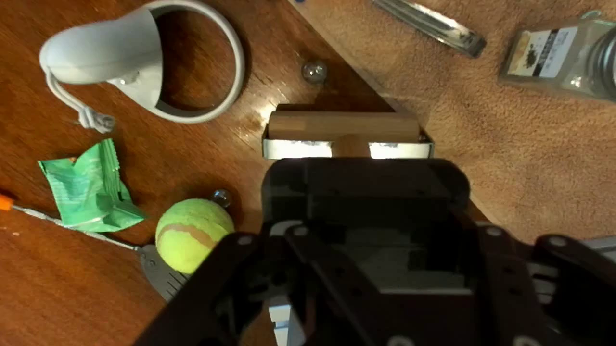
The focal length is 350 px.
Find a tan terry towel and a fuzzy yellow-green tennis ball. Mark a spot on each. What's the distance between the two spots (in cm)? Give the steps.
Tan terry towel: at (527, 140), depth ≈ 30.2 cm
Fuzzy yellow-green tennis ball: at (195, 222), depth ≈ 27.7 cm
Difference across the image ≈ 28.3 cm
Depth difference = 30.2 - 27.7 = 2.5 cm
Total distance = sqrt(difference across the image^2 + depth difference^2) = sqrt(28.3^2 + 2.5^2) = 28.4 cm
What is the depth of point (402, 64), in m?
0.283
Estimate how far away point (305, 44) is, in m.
0.282
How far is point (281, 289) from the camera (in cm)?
11.9
